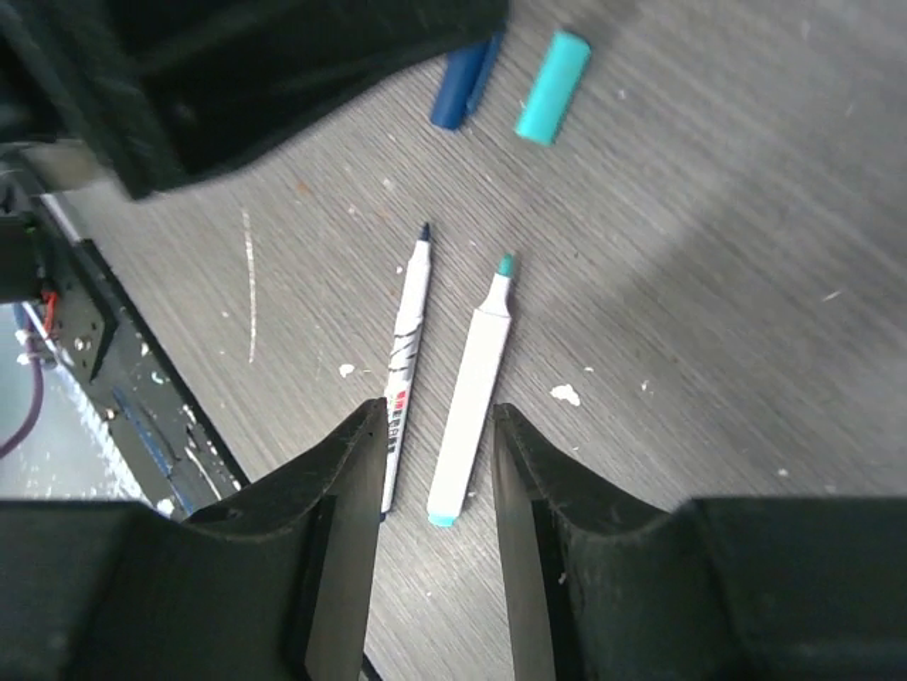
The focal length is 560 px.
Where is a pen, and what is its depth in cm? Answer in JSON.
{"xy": [407, 327], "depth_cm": 21.7}
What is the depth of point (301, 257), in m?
0.258
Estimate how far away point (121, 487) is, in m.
0.422
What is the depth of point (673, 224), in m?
0.162
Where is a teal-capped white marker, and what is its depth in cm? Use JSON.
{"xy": [489, 327], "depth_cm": 19.8}
